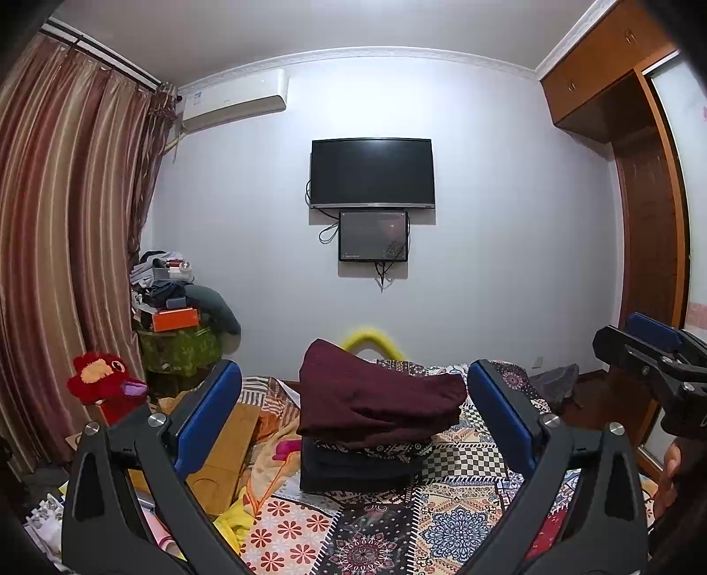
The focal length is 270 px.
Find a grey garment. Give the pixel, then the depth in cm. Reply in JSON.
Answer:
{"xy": [556, 380], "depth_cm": 133.2}

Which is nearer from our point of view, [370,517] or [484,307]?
[370,517]

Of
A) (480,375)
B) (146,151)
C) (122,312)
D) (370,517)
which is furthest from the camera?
(146,151)

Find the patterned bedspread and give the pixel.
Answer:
(464, 508)

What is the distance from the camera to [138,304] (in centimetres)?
133.6

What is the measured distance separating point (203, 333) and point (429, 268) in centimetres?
146.6

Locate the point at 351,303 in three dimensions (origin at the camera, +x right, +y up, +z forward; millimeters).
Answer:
(-17, -112, 1667)

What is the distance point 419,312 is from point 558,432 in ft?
5.329

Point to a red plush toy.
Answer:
[103, 385]

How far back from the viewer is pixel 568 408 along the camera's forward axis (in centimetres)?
129.1

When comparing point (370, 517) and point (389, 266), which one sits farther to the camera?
point (389, 266)

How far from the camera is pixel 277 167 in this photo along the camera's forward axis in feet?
5.268

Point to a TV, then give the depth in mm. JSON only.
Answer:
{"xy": [370, 173], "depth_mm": 1500}

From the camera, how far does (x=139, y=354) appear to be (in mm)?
1281

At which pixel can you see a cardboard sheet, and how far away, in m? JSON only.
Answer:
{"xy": [229, 445], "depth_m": 0.639}

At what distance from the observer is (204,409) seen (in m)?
0.080

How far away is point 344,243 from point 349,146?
59.8 cm

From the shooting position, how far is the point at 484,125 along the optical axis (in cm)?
146.7

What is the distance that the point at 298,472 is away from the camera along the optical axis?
0.504m

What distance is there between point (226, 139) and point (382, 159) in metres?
1.159

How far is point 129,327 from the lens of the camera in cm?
125.6

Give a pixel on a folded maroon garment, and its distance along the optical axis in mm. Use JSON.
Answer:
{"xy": [375, 399], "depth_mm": 409}

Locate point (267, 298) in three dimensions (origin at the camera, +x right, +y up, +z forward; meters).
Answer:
(-0.570, -0.084, 1.702)
